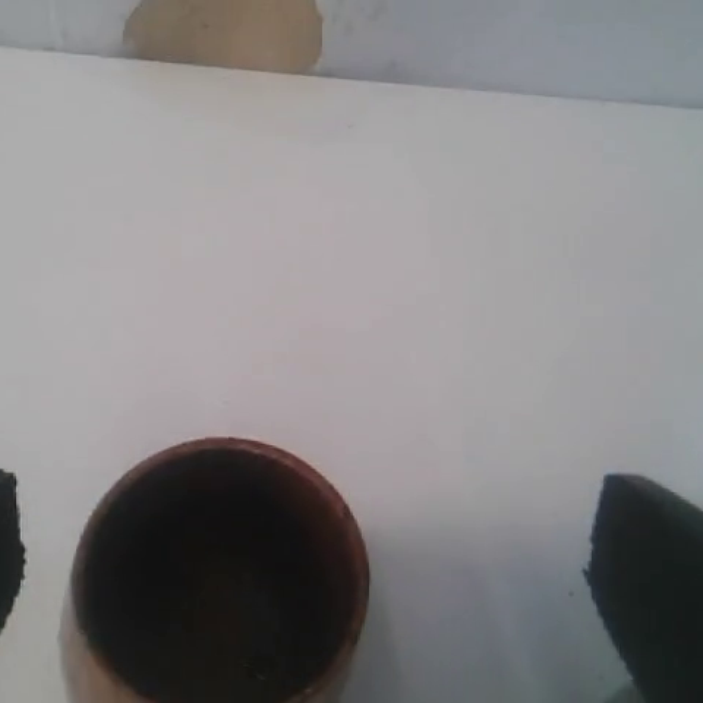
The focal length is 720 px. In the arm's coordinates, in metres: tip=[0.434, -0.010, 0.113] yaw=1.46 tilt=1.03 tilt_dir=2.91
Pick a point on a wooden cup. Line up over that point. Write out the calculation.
Wooden cup: at (217, 588)
Where the gripper would land: (219, 675)
Gap right in the picture ≈ -0.002 m
Gap up in the picture ≈ 0.025 m
Picture right, in the arm's axes = (cos(yaw), sin(yaw)) = (cos(1.46), sin(1.46)) = (0.111, 0.994)
Picture up, in the arm's axes = (-sin(yaw), cos(yaw)) = (-0.994, 0.111)
Move = gap right × picture right + gap up × picture up = -0.002 × (0.111, 0.994) + 0.025 × (-0.994, 0.111) = (-0.025, 0.001) m
Goal = tip + move = (0.434, -0.010) + (-0.025, 0.001) = (0.409, -0.009) m
Distance to move = √((-0.025)² + 0.001²) = 0.025 m
Lined up before the move (within 0.02 m)? 0.025 ≥ 0.02, so no
